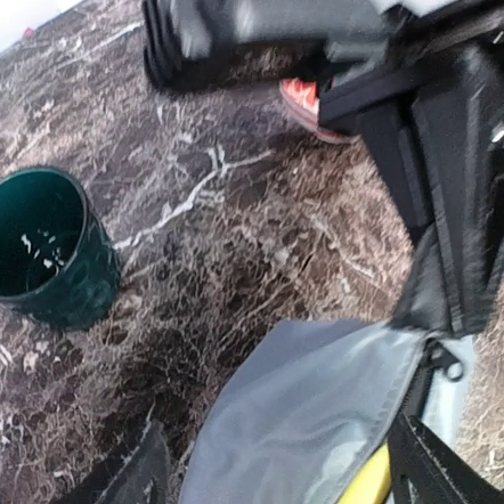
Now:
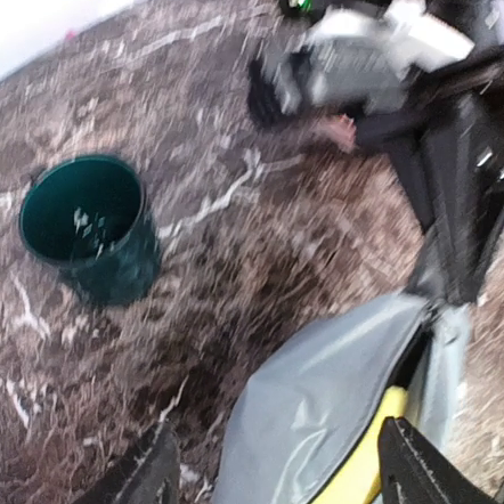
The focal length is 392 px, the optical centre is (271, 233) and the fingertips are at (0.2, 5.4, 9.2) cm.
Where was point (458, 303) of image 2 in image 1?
[462, 336]
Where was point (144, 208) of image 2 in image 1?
[87, 224]
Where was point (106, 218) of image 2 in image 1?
[56, 235]
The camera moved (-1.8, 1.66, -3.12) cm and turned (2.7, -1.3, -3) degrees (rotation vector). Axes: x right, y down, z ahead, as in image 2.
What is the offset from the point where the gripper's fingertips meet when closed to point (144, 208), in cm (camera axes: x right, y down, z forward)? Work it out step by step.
Match in image 1: (87, 224)
Lens distortion: too large to triangulate
Estimated depth: about 23.0 cm
Right of the camera: about -7.7 cm
Down from the camera: about -1.5 cm
Offset = (right, down, depth) - fingertips = (-7.7, -1.5, 23.0) - (0.2, 5.4, 9.2) = (-7.9, -6.9, 13.8) cm
If I closed now, would that point be between the fingertips? no
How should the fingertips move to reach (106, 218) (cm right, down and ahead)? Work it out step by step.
Match in image 1: (56, 235)
Lens distortion: too large to triangulate
Estimated depth: about 29.3 cm
Right of the camera: about -13.1 cm
Down from the camera: about -1.2 cm
Offset = (right, down, depth) - fingertips = (-13.1, -1.2, 29.3) - (0.2, 5.4, 9.2) = (-13.3, -6.6, 20.1) cm
If I closed now, would that point be between the fingertips? no
